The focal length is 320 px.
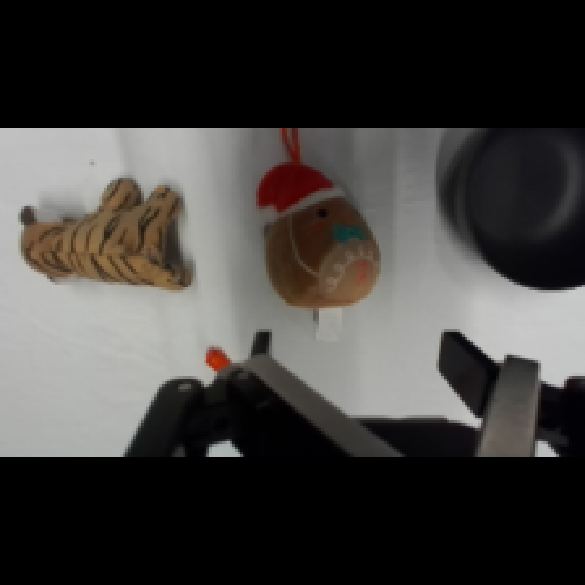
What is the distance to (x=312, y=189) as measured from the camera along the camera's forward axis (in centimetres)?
25.5

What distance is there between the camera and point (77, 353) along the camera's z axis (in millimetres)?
347

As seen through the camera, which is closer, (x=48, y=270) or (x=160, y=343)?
(x=48, y=270)

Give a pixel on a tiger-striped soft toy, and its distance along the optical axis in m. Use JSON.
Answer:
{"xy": [105, 238], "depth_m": 0.244}

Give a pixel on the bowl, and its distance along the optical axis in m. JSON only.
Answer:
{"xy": [515, 202], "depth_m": 0.320}

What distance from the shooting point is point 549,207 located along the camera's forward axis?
0.322 metres

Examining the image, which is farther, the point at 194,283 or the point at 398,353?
the point at 398,353

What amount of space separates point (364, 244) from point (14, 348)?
0.383 metres

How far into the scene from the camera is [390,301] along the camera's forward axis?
0.347m

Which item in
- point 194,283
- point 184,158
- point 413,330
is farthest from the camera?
point 413,330

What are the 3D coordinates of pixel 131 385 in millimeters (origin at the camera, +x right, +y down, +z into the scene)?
(-185, 102, 361)

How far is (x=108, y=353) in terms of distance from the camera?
1.143 ft

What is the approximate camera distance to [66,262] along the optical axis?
0.258 meters

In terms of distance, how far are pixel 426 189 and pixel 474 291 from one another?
125 millimetres

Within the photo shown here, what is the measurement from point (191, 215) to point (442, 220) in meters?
0.253

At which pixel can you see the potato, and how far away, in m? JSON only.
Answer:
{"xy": [319, 252], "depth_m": 0.246}

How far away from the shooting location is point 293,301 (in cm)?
27.1

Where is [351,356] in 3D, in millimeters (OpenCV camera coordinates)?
(66, 69, 364)

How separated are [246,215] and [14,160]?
0.706 ft

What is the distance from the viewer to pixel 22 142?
0.285 metres
